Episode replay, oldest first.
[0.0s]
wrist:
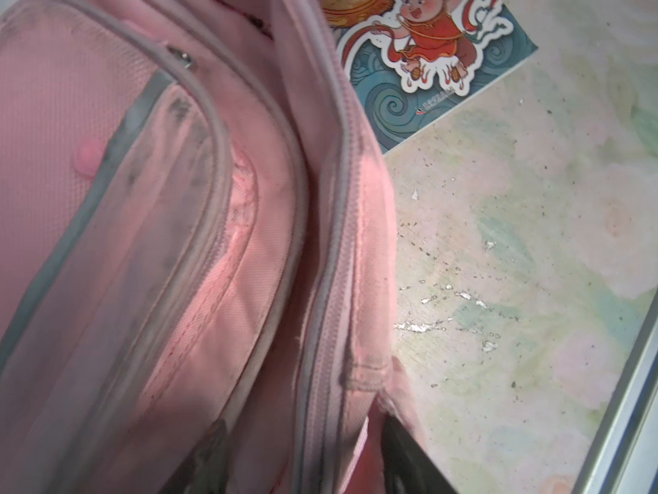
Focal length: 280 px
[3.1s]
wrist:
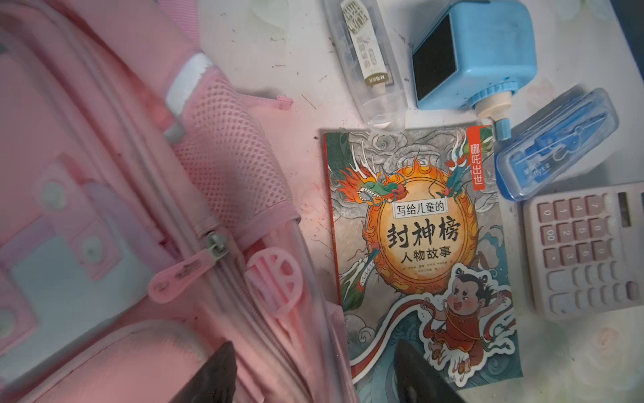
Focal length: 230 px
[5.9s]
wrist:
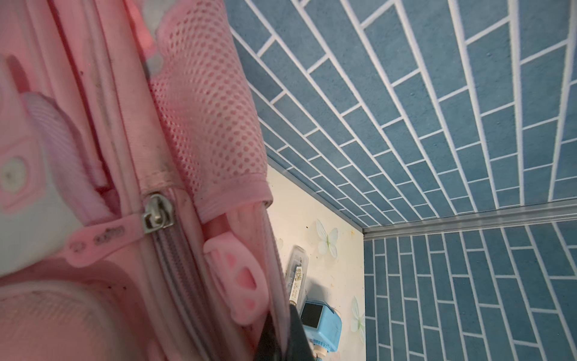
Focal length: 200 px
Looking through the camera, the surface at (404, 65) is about 26.3 cm away.
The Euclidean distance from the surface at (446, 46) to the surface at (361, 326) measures 61.6 cm.
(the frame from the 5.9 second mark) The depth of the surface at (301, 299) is 42.5 cm.
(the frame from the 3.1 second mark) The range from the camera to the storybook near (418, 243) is 21.8 cm.
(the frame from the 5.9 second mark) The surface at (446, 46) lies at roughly 23.8 cm from the camera.
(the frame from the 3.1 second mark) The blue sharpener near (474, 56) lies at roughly 16.8 cm from the camera.
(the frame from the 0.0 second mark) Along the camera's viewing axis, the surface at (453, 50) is 23.6 cm out.
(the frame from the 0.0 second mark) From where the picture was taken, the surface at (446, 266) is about 20.3 cm away.
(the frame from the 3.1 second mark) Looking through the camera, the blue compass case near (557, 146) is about 23.4 cm away.
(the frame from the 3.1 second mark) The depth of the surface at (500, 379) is 22.6 cm.
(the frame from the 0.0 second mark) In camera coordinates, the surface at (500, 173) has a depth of 22.3 cm.
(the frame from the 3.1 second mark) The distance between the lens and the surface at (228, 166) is 12.5 cm.
